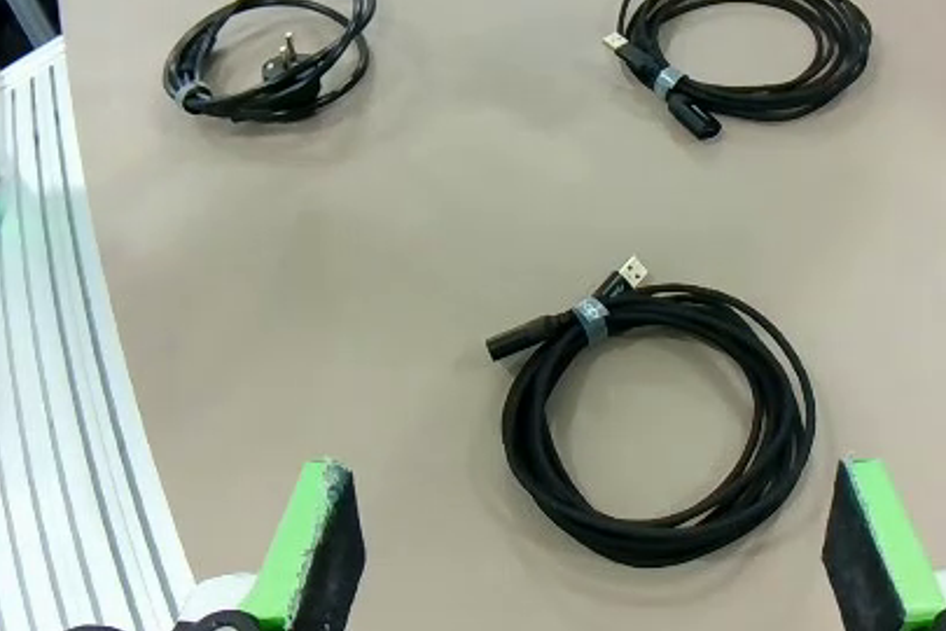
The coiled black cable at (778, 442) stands two centimetres high.
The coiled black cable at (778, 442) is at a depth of thirty-five centimetres.
